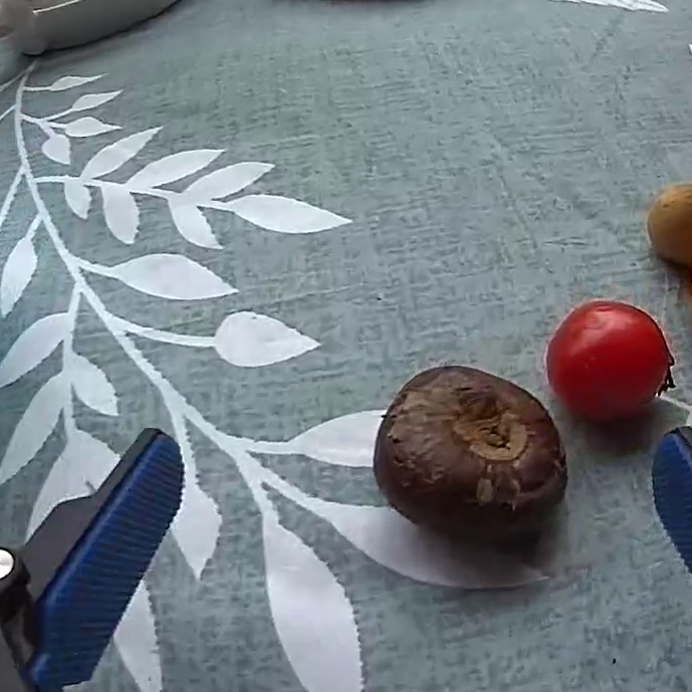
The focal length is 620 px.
Operator: Turning the image 90 degrees clockwise, in which half would the dark brown chestnut-like fruit at 470,455 land, top or bottom?
Robot: bottom
Operator: Starting at the red tomato at 608,360 in the picture, which direction, right or left, leads horizontally to the dark brown chestnut-like fruit at 470,455?
Robot: left
Operator: Would a small pan to the right move the red tomato at 608,360 closer to the edge of the picture?
Robot: no
